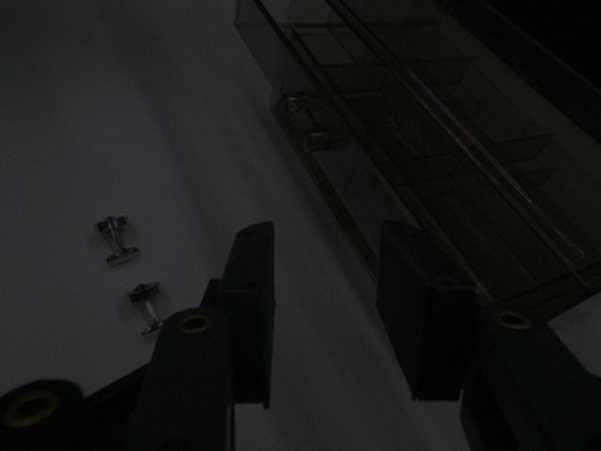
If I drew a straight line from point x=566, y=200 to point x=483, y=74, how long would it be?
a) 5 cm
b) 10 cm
b) 10 cm
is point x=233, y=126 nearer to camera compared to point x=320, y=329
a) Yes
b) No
b) No
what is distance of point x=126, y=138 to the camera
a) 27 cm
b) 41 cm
a) 27 cm
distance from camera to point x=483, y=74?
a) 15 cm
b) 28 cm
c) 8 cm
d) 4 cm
b) 28 cm
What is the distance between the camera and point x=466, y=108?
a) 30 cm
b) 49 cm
a) 30 cm
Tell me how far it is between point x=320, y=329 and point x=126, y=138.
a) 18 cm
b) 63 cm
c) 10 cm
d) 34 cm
a) 18 cm
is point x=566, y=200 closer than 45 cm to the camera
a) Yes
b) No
a) Yes
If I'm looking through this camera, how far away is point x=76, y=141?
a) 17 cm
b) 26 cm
b) 26 cm
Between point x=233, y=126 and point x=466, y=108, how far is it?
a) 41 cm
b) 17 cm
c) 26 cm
b) 17 cm
